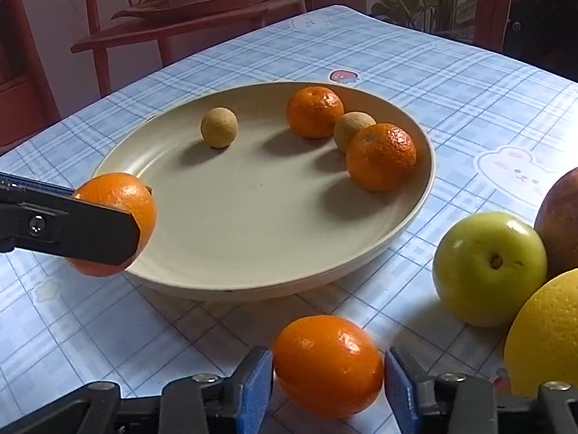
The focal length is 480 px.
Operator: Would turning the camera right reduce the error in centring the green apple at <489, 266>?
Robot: yes
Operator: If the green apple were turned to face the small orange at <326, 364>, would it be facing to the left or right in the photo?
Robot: left
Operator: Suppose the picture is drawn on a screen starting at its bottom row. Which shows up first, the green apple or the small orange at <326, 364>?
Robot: the small orange
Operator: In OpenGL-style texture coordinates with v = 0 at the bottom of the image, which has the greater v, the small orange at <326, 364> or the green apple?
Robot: the green apple
